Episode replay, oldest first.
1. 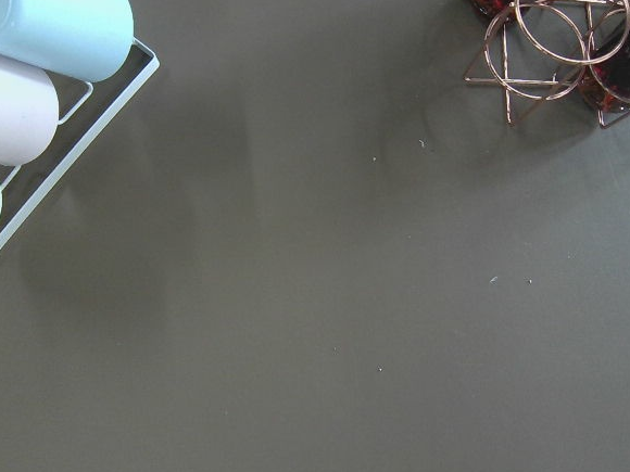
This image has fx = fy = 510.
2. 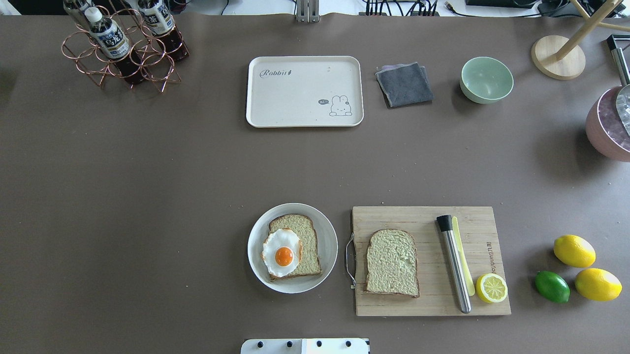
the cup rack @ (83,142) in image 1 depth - 434 mm
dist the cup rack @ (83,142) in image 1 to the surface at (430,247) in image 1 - 310 mm
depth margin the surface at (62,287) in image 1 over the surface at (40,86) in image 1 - 80 mm
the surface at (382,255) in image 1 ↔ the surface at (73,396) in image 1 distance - 278 mm
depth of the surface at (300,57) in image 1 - 464 mm
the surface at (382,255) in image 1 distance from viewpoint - 438 mm
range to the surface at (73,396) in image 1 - 406 mm
